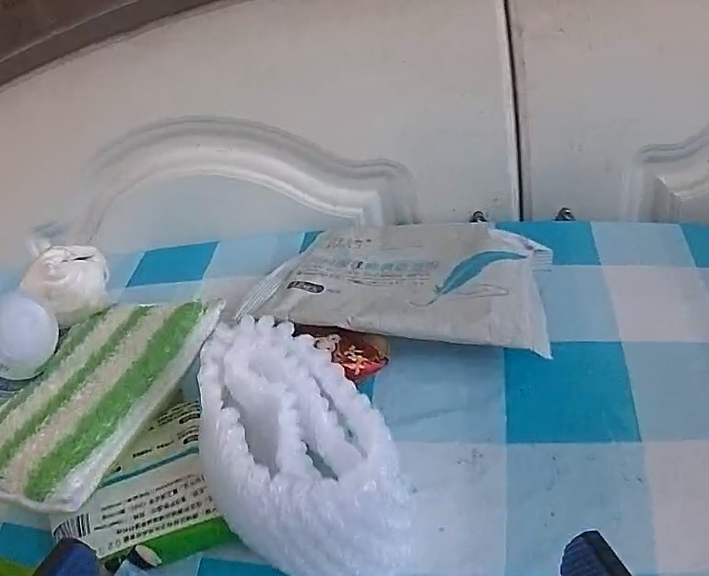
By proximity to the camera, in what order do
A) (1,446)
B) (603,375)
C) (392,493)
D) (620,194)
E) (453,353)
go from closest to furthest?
(392,493)
(1,446)
(603,375)
(453,353)
(620,194)

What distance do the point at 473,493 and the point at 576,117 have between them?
0.206 m

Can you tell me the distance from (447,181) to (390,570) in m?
0.221

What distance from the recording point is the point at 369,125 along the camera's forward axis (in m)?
0.305

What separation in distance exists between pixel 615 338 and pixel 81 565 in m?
0.231

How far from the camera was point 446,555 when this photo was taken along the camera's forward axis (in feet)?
0.583

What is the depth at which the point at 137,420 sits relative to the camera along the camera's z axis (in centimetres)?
20.5

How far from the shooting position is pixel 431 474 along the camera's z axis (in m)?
0.205

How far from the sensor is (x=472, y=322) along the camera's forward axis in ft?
0.748

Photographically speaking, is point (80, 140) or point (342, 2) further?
point (80, 140)

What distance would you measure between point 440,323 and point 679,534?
12.7 centimetres

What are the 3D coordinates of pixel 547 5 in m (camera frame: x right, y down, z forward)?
(0.095, -0.144, 0.246)

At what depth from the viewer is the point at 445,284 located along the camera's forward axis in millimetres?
253

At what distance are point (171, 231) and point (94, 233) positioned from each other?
0.062 meters

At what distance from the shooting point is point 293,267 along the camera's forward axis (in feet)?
1.011

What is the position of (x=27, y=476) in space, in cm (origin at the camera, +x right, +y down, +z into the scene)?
(-12.1, 6.6, 17.6)

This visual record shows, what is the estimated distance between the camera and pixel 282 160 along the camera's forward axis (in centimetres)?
32.6

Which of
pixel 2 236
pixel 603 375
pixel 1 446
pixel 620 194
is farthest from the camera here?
pixel 2 236

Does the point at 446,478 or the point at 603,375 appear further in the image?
the point at 603,375

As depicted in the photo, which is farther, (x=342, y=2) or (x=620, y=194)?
(x=620, y=194)

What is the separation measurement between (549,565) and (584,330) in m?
0.117

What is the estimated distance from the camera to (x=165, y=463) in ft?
0.686

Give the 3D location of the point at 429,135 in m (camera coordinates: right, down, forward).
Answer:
(0.041, -0.085, 0.304)
